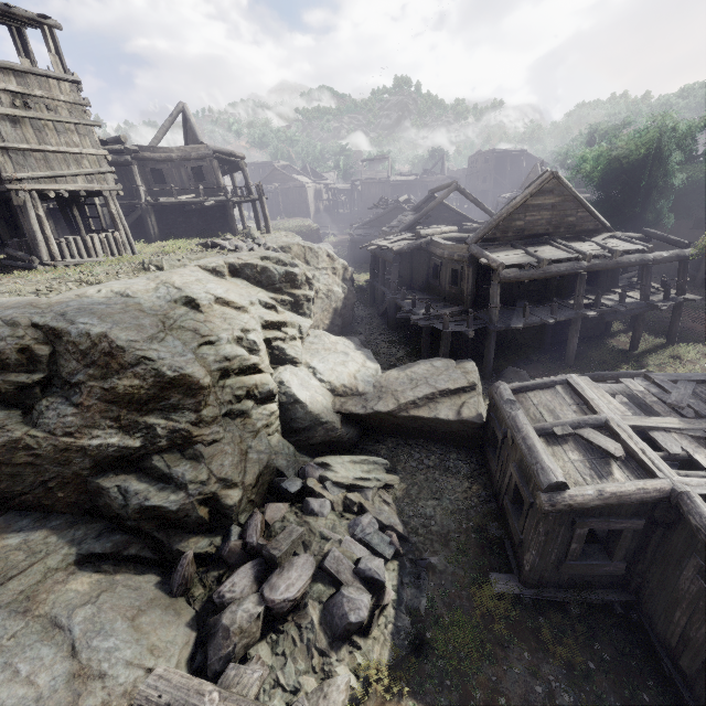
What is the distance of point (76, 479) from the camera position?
805 cm

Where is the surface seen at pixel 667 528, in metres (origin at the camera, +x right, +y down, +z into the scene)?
(6.36, 3.55, 7.13)

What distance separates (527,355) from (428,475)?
10.5m

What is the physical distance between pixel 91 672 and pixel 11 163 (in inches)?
610

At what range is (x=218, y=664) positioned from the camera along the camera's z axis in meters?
6.43

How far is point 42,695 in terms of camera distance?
564cm

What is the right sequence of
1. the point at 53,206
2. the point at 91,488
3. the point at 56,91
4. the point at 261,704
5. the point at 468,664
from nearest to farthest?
the point at 261,704
the point at 468,664
the point at 91,488
the point at 56,91
the point at 53,206

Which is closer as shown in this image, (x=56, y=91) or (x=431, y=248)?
(x=56, y=91)

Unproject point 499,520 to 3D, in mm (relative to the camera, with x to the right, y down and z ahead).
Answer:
(4060, 4642, 9805)

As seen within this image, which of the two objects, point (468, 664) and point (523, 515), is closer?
point (468, 664)

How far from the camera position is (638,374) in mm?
11289

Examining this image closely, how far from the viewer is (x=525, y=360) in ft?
60.9

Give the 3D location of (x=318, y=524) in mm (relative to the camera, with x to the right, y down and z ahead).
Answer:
(-898, 4434, 9125)

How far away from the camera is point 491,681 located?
6926 mm

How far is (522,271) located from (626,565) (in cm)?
1166

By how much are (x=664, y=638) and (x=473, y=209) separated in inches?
2375

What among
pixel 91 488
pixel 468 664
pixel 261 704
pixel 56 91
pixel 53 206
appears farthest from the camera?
pixel 53 206

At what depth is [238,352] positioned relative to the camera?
1101 centimetres

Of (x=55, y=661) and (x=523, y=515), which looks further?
(x=523, y=515)

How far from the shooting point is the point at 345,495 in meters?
10.2

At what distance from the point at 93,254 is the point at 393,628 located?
16827mm

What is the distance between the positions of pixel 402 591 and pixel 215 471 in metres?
5.29

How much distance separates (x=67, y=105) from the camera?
44.0ft
